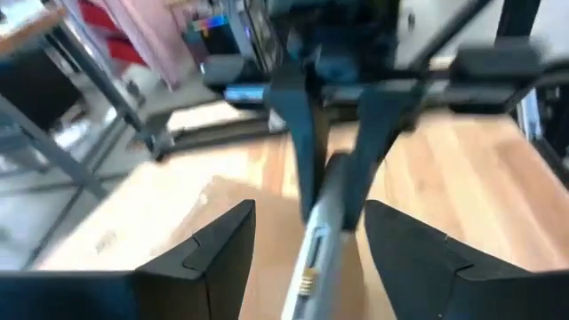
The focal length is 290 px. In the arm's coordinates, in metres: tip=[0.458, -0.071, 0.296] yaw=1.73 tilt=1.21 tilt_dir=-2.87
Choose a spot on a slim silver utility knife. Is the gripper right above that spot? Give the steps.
Slim silver utility knife: pixel (322, 233)
Going straight down, the gripper lands at: (329, 259)
Offset right in the picture ≈ -0.003 m
Offset up in the picture ≈ 0.015 m
Picture right, in the arm's axes = (cos(yaw), sin(yaw)) = (cos(1.73), sin(1.73)) = (-0.159, 0.987)
Picture up, in the arm's axes = (-sin(yaw), cos(yaw)) = (-0.987, -0.159)
Move = offset right × picture right + offset up × picture up = -0.003 × (-0.159, 0.987) + 0.015 × (-0.987, -0.159) = (-0.014, -0.005) m
New position = tip + move = (0.458, -0.071) + (-0.014, -0.005) = (0.444, -0.076) m
Length of the move = √((-0.014)² + (-0.005)²) = 0.015 m
Lined up (within 0.02 m)? 0.015 < 0.02, so yes
